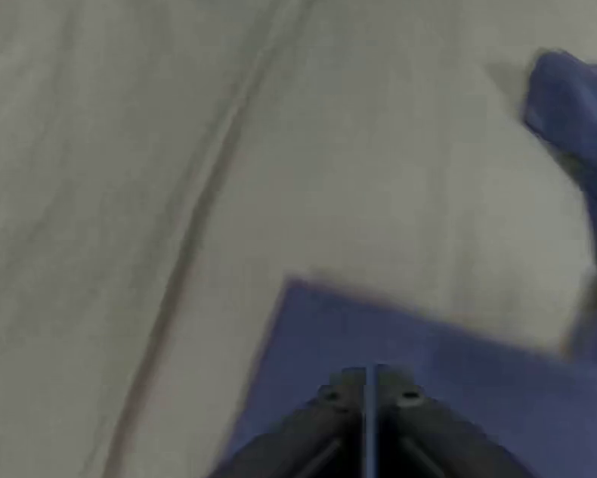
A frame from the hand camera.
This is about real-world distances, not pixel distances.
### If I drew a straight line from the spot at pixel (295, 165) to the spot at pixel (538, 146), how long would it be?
14.3 cm.

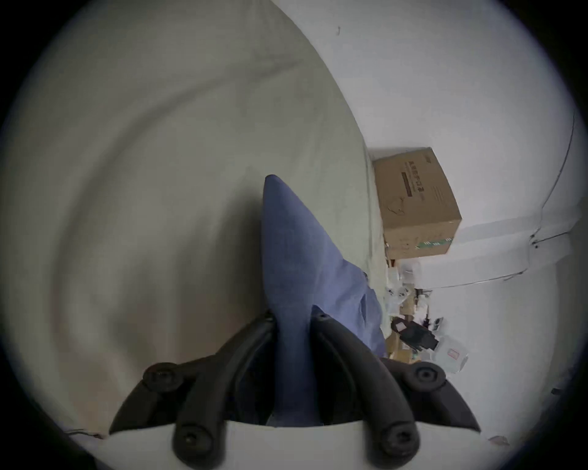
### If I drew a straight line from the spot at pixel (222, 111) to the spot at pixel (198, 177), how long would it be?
6.8 cm.

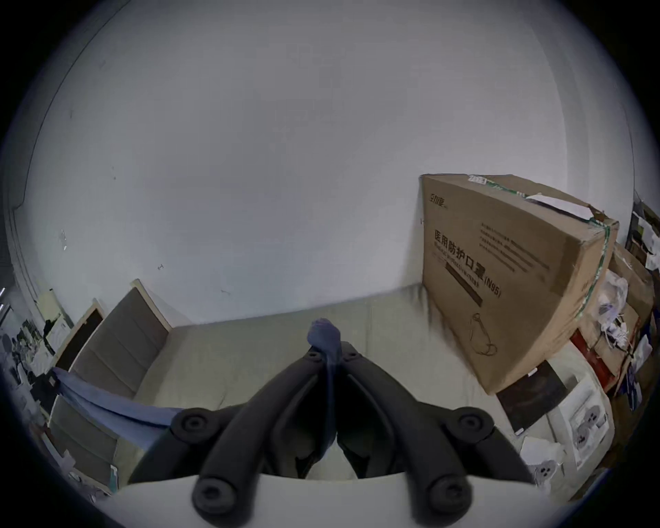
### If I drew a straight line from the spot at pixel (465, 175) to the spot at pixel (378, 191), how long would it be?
36.8 cm.

